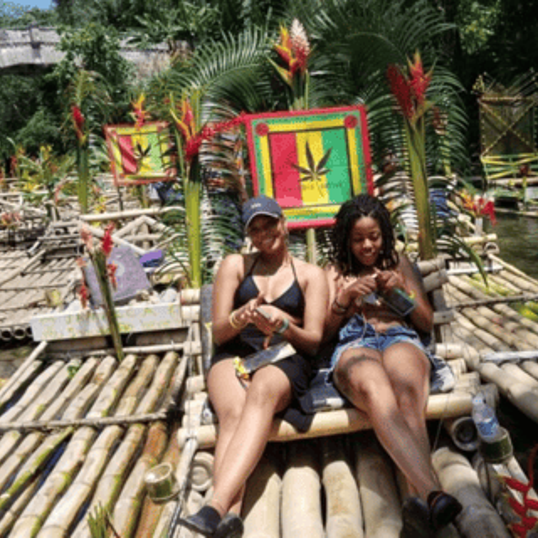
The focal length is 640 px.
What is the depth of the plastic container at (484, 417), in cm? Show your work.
Edge pixels: (476, 393), (492, 441)
Real size ≈ 20.1 cm
Apparent size = √((492 − 476)² + (441 − 393)²) = 51 px
Depth = focal length × real size / apparent size = 640 × 20.1 / 51 = 252.2 cm
